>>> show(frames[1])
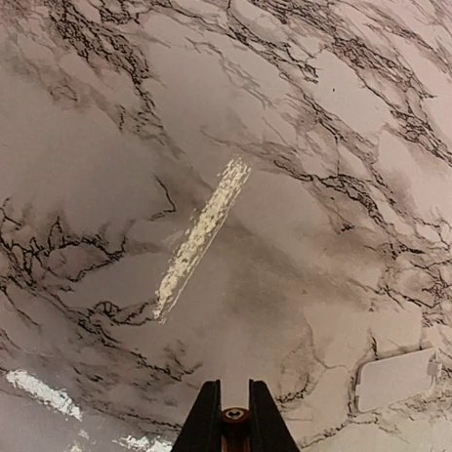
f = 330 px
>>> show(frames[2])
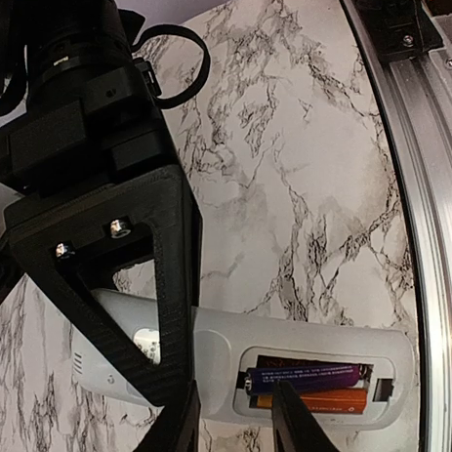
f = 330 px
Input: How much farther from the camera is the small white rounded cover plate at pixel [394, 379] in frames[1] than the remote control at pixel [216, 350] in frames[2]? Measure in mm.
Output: 40mm.
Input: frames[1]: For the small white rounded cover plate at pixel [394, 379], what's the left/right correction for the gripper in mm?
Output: Right by 88mm.
